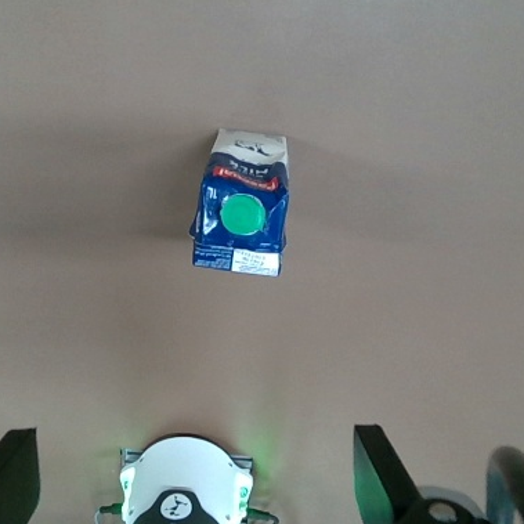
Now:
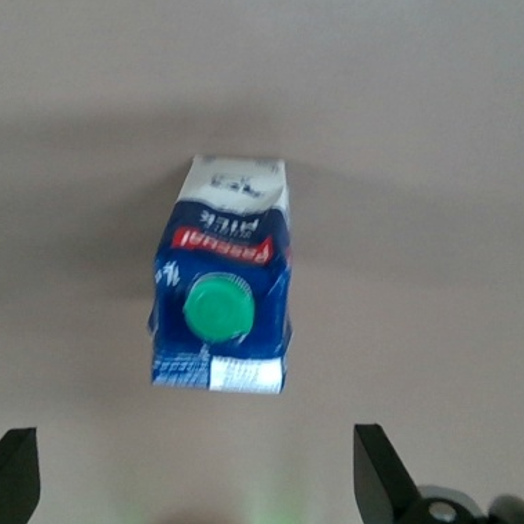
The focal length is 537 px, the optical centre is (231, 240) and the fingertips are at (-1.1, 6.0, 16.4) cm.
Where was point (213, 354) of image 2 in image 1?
[234, 247]
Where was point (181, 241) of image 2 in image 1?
[219, 172]
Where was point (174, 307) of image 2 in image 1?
[213, 212]
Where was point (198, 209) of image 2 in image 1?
[227, 158]
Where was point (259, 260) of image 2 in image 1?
[269, 189]
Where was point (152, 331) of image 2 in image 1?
[195, 231]
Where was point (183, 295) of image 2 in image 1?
[219, 205]
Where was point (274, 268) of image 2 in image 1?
[279, 193]
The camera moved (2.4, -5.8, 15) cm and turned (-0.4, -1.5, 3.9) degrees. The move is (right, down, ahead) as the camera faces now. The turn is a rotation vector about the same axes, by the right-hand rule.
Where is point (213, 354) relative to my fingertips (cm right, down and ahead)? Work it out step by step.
Match in image 1: (234, 247)
Lens distortion: small
Without the rotation = (234, 247) rotated by (0.4, 1.5, -3.9) degrees = (248, 243)
Parallax in y = 243 − 354 = -111 px
Pixels from centre = 243 − 240 = 3 px
Depth = (focal length × move down − pixels from centre × move ahead) / parallax = (537 × (-5.8) − 3 × 15) / (-111) = (-3114.6 − 45) / (-111) = -3159.6 / (-111) = 28.5 cm
Right of the camera = (x − centre x) × depth / focal length = (213 − 231) × 28.5 / 537 = -1.0 cm
Down from the camera = (y − centre y) × depth / focal length = (354 − 240) × 28.5 / 537 = 6.1 cm
From the fingertips = (right, down, depth) − fingertips = (-1.0, 6.1, 28.5) − (-1.1, 6.0, 16.4) = (0.1, 0.1, 12.1) cm
Between the fingers? no
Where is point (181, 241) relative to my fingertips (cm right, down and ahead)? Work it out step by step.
Match in image 1: (219, 172)
Lens distortion: small
Without the rotation = (219, 172) rotated by (0.4, 1.5, -3.9) degrees = (228, 169)
Parallax in y = 169 − 241 = -72 px
Pixels from centre = 169 − 240 = -71 px
Depth = (focal length × move down − pixels from centre × move ahead) / parallax = (537 × (-5.8) − (-71) × 15) / (-72) = (-3114.6 − (-1065)) / (-72) = -2049.6 / (-72) = 28.5 cm
Right of the camera = (x − centre x) × depth / focal length = (181 − 231) × 28.5 / 537 = -2.7 cm
Down from the camera = (y − centre y) × depth / focal length = (241 − 240) × 28.5 / 537 = 0.1 cm
From the fingertips = (right, down, depth) − fingertips = (-2.7, 0.1, 28.5) − (-1.1, 6.0, 16.4) = (-1.6, -5.9, 12.1) cm
Between the fingers? no
